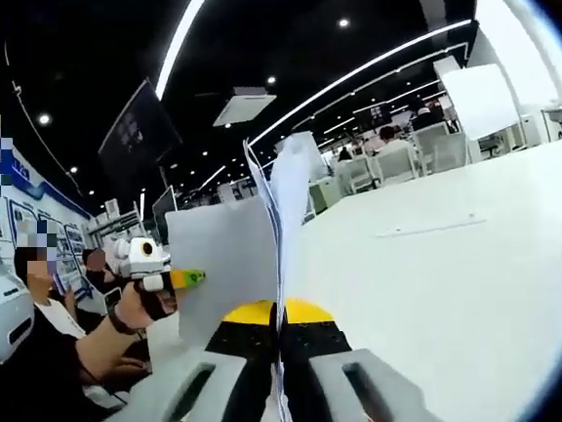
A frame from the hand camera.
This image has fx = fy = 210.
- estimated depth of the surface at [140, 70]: 158.2 centimetres
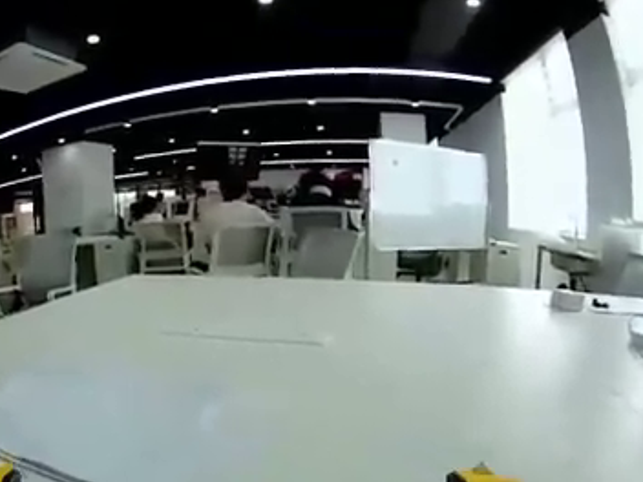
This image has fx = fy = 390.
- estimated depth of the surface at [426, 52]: 387.5 centimetres
